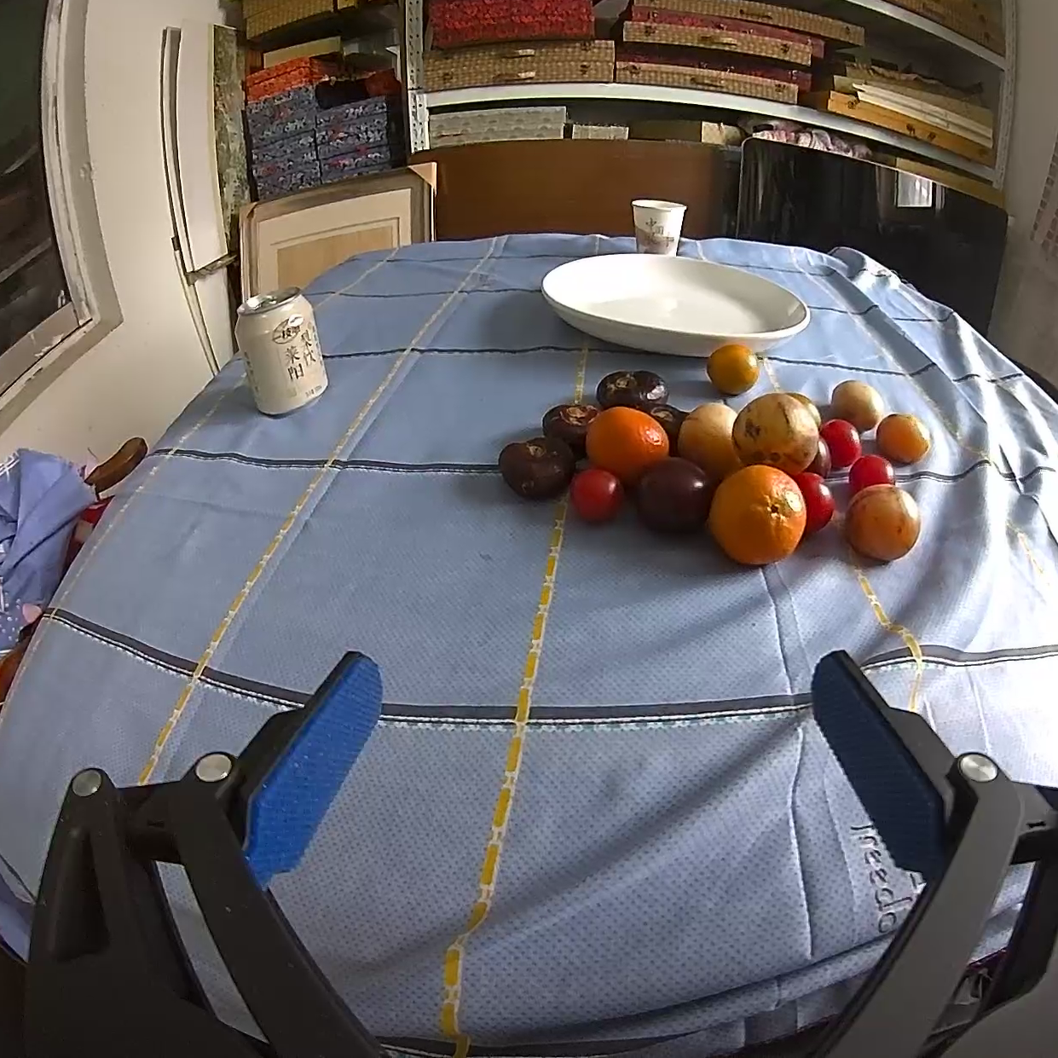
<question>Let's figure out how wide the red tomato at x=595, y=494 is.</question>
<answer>around 27 mm</answer>
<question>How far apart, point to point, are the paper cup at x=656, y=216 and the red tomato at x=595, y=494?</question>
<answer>around 512 mm</answer>
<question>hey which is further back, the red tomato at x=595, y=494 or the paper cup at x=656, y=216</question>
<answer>the paper cup</answer>
